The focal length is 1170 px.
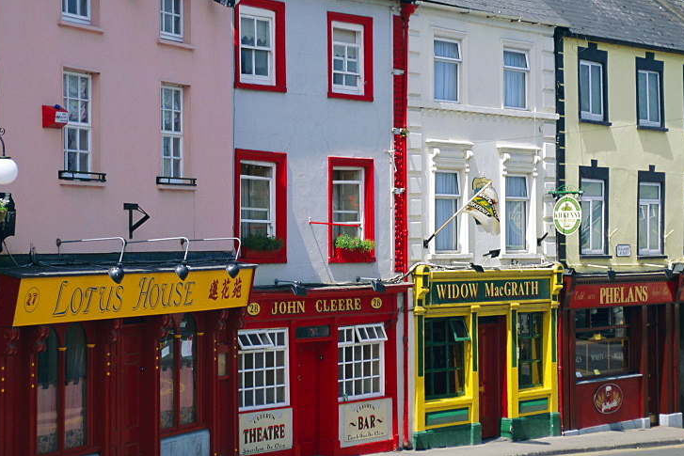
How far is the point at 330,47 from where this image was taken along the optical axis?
73.5ft

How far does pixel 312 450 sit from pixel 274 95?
22.3 feet

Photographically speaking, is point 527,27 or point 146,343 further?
point 527,27

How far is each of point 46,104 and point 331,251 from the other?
7.36 metres

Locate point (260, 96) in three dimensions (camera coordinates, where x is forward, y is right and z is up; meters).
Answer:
(21.05, -1.48, 2.37)

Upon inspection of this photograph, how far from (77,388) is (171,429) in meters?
2.19

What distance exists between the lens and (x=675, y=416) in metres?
30.0

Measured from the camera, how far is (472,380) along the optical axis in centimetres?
2499

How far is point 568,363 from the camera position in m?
27.3

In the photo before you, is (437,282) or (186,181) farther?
(437,282)

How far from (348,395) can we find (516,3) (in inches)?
388

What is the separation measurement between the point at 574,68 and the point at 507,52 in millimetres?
2158

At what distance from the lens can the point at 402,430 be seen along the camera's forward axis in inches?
930

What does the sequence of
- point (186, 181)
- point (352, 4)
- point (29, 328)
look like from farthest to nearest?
point (352, 4) > point (186, 181) > point (29, 328)

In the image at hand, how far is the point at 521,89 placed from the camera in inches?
1042

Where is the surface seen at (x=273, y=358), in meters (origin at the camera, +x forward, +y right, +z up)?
(21.44, -1.26, -2.39)

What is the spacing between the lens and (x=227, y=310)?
19971mm

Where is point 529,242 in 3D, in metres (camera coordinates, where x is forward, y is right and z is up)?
(26.53, 4.22, -0.32)

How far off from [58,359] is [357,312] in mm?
7202

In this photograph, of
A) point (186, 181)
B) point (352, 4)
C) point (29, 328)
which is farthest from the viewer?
point (352, 4)

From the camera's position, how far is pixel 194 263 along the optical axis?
746 inches

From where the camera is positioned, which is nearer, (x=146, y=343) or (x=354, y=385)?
(x=146, y=343)

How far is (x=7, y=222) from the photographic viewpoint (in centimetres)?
1532
